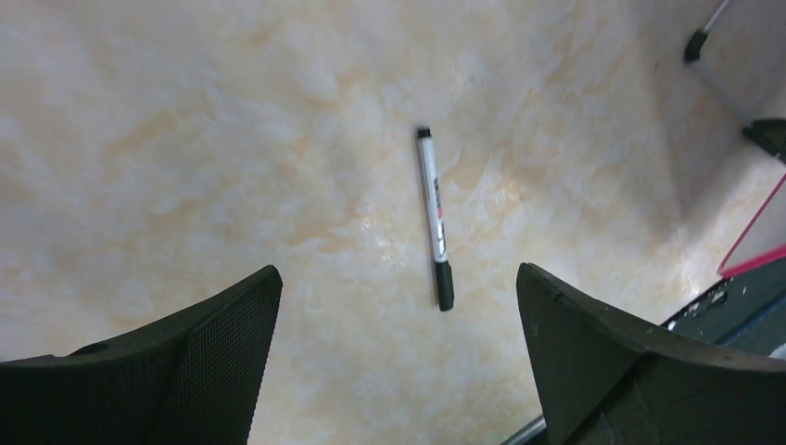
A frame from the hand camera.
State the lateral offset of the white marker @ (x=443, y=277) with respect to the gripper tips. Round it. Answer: Approximately 3 centimetres to the right.
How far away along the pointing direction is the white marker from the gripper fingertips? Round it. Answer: Approx. 9 centimetres.
